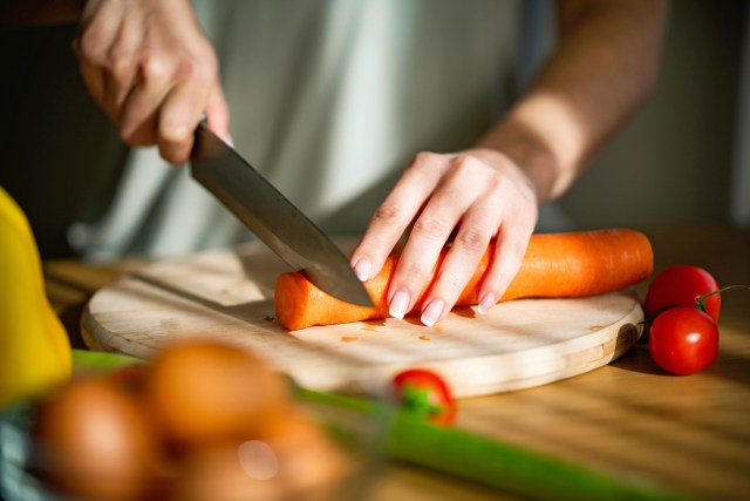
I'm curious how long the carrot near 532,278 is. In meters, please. approximately 0.21 m
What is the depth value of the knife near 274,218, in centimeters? approximately 64 cm
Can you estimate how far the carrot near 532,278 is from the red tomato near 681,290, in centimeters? approximately 8 cm
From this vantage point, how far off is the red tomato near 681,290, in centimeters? approximately 66 cm
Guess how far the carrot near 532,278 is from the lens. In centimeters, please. approximately 68 cm
